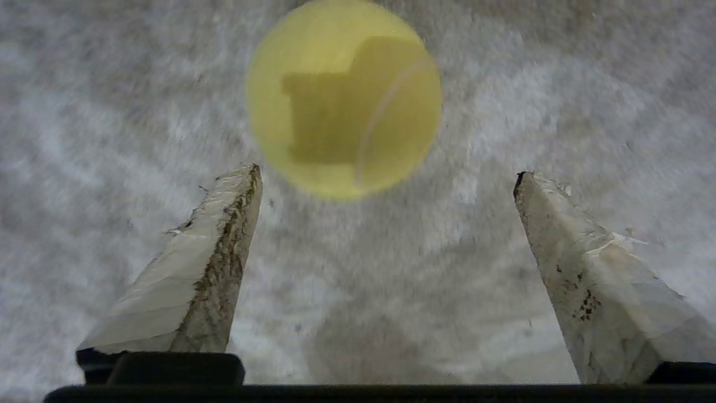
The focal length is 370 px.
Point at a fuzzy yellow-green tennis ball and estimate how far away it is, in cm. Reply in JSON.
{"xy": [344, 98], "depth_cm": 10.2}
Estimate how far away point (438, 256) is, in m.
0.220
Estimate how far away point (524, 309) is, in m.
0.254
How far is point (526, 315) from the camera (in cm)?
25.8
